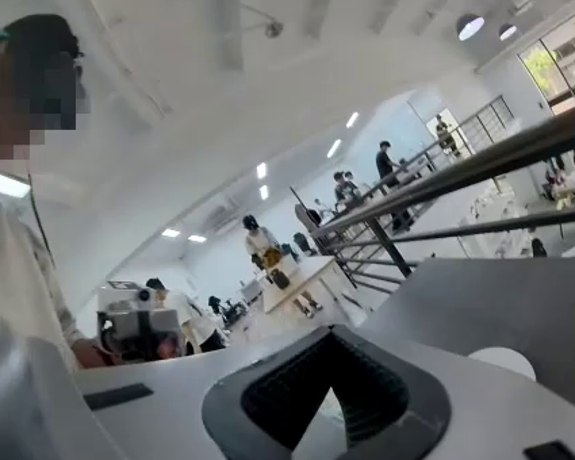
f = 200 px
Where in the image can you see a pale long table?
(305, 283)
